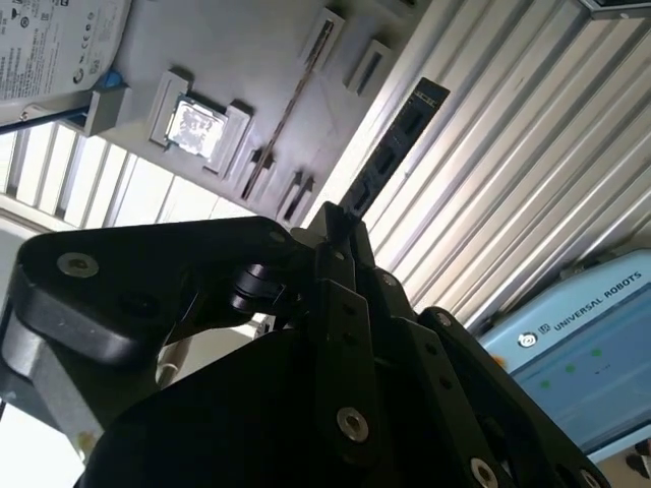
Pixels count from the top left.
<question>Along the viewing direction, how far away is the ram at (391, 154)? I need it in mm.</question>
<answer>136 mm</answer>
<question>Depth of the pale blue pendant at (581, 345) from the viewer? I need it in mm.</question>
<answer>362 mm</answer>
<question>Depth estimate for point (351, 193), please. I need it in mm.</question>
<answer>151 mm</answer>
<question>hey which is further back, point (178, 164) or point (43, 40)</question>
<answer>Point (178, 164)</answer>
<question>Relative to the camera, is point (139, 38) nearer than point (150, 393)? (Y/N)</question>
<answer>N</answer>
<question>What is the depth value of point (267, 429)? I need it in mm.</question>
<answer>65 mm</answer>
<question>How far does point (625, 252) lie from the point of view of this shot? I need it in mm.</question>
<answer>335 mm</answer>
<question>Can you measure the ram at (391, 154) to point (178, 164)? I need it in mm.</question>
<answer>226 mm</answer>
